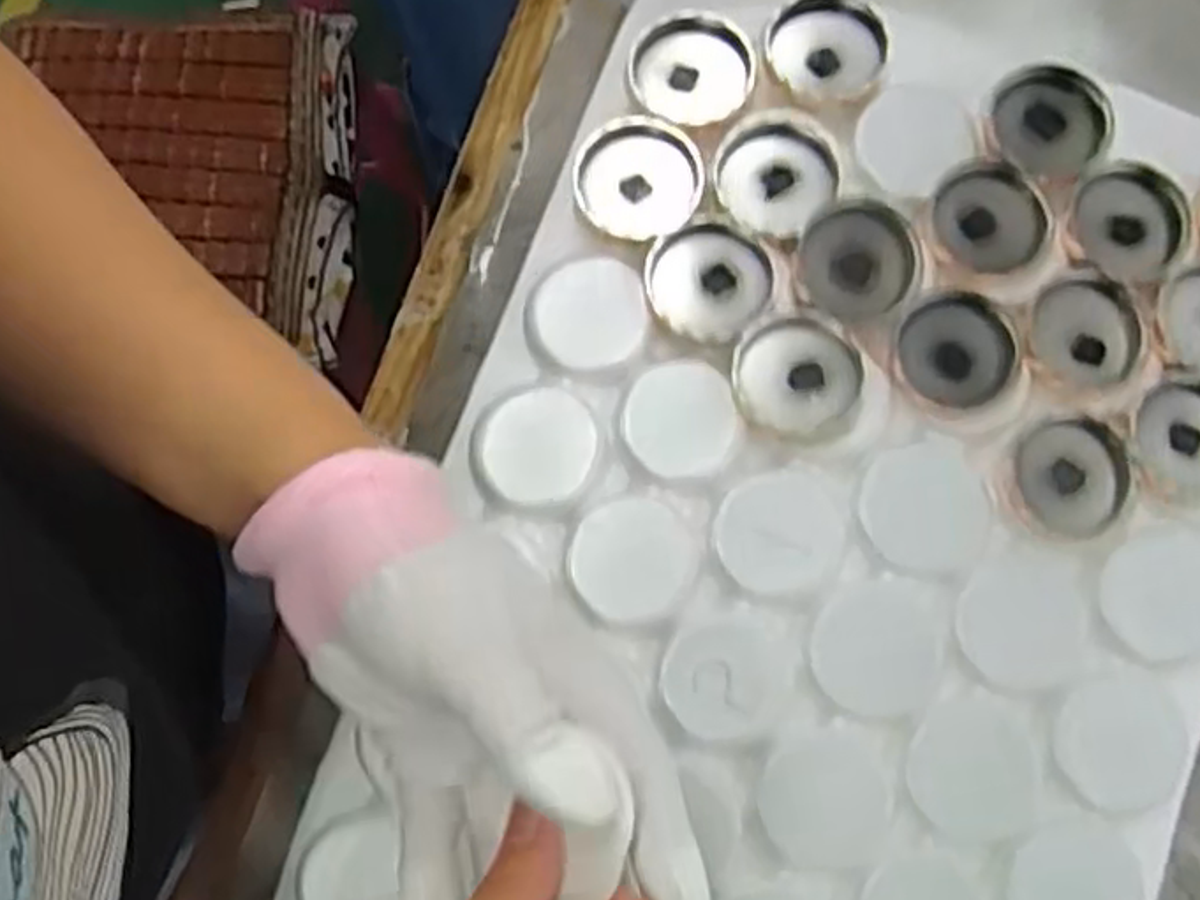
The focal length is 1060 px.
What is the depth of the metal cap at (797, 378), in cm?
39.9
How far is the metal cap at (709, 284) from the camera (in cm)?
40.5
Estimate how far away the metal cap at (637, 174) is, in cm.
41.3
